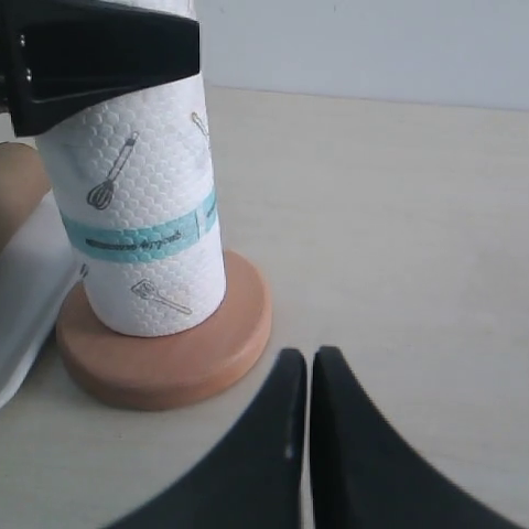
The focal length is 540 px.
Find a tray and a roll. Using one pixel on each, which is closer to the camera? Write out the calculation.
Tray: at (11, 313), depth ≈ 34.8 cm
Roll: at (129, 164), depth ≈ 22.7 cm
Comparison: 22.7 < 34.8
Closer to the camera: roll
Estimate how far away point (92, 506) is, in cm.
25.7
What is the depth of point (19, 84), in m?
0.18
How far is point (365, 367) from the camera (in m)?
0.33
